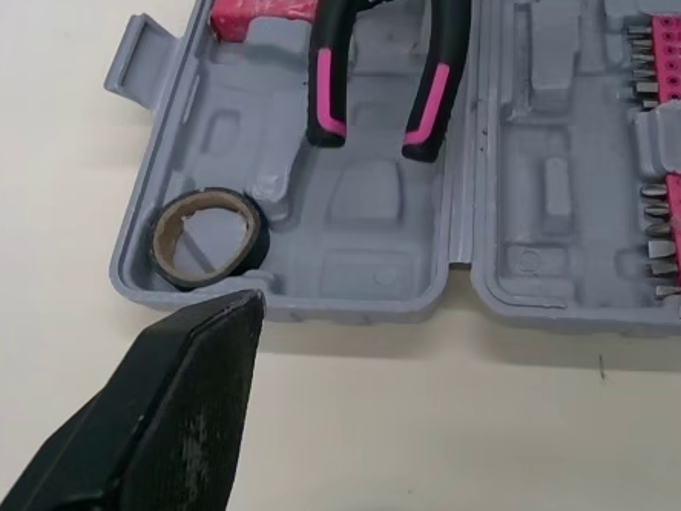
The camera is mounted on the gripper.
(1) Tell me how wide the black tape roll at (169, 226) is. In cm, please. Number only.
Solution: 4.3
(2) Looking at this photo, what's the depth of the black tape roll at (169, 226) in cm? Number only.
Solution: 22.6
